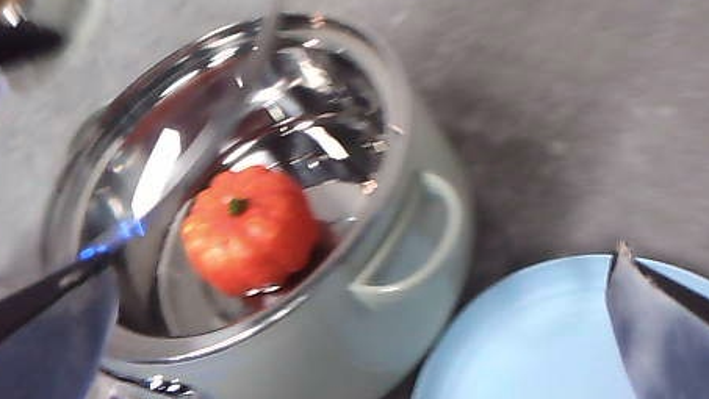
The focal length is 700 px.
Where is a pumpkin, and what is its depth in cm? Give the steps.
Pixel: (251, 227)
Edge pixels: (202, 279), (297, 184)
Span in pixels = √((297 − 202)² + (279 − 184)²) = 134 px
Actual span ≈ 7.8 cm
Distance = focal length × actual span ÷ span in pixels = 700 × 7.8 ÷ 134 = 40.7 cm
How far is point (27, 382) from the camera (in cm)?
9.5
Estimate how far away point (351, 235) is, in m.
0.34
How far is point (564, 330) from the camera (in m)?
0.40
